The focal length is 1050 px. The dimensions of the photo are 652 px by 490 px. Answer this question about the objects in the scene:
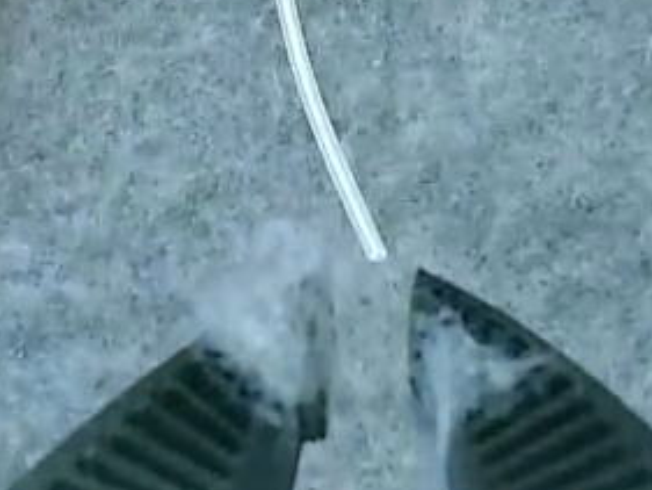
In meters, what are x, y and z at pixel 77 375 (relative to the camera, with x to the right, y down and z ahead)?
(-0.041, 0.022, 0.180)

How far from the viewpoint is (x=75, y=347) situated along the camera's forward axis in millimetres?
180

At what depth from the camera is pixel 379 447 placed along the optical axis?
0.171 m

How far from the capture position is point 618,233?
0.547ft

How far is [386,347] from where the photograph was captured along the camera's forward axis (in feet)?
0.564

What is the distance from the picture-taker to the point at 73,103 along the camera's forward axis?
7.16 inches

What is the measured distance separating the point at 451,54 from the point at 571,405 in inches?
3.19

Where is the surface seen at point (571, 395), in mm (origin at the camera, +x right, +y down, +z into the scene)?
(25, 15, 107)

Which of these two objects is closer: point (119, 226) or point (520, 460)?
point (520, 460)

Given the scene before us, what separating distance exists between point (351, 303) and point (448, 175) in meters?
0.026

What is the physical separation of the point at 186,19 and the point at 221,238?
3.8 centimetres

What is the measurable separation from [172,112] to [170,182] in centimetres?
1.2

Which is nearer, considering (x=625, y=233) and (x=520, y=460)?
(x=520, y=460)

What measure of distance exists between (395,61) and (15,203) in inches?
2.75

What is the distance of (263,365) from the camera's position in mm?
111

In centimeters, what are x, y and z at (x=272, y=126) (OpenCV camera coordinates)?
(-0.9, -2.0, 17.6)

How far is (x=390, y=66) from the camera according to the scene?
0.173 meters

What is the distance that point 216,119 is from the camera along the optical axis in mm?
178

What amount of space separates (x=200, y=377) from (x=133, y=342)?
0.230 feet

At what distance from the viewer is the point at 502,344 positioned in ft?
0.374

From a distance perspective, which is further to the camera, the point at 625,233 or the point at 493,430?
the point at 625,233
